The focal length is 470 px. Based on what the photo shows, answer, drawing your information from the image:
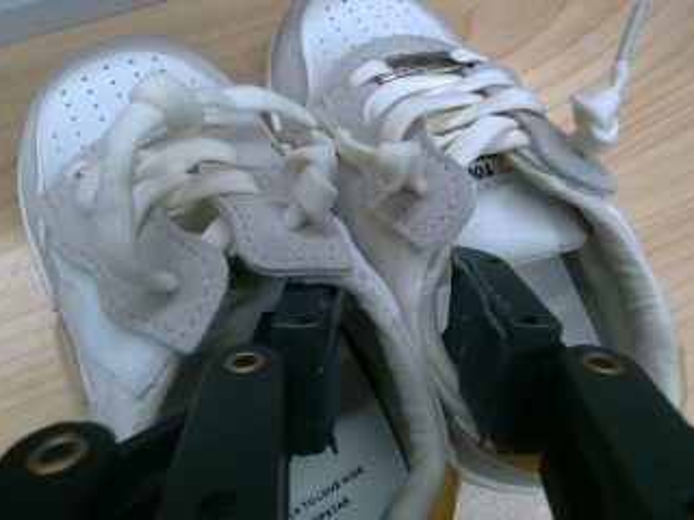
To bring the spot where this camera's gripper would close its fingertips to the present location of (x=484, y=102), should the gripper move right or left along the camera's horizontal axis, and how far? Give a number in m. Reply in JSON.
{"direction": "right", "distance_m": 0.021}

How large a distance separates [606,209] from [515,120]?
2.8 cm

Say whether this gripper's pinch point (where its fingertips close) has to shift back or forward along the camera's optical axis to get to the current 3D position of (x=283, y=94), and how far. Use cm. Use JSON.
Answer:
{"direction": "forward", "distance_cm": 2.4}

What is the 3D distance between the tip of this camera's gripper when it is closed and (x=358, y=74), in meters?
0.053

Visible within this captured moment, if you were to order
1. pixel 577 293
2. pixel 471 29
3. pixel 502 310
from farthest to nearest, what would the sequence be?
pixel 471 29 > pixel 577 293 > pixel 502 310

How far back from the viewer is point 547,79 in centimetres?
18.6

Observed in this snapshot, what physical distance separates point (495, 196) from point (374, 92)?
0.039 metres

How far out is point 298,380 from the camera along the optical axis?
0.242 ft

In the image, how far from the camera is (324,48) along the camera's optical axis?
132mm

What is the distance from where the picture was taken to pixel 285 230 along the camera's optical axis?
0.081 meters

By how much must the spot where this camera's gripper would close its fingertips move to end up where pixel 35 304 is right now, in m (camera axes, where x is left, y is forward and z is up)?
(0.103, 0.027, -0.006)

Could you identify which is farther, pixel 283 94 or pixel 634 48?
pixel 634 48

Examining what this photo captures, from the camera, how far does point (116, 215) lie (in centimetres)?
7.3

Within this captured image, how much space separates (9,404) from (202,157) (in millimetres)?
102

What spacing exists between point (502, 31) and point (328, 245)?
15.7 cm

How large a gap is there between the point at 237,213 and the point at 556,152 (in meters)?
0.070

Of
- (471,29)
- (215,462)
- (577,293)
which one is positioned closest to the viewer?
(215,462)

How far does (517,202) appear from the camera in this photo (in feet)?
0.315

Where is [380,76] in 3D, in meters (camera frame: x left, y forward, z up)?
(-0.008, 0.114, 0.045)

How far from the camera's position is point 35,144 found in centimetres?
11.8

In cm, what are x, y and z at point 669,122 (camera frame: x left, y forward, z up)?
(-12.8, 18.5, 5.5)

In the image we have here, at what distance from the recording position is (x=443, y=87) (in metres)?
0.111

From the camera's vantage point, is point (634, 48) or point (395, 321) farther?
point (634, 48)

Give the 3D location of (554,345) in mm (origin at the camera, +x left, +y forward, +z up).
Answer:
(-31, 71, -13)

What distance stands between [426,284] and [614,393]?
3.3cm

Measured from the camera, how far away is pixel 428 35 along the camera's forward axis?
0.125m

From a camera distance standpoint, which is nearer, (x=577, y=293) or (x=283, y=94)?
(x=577, y=293)
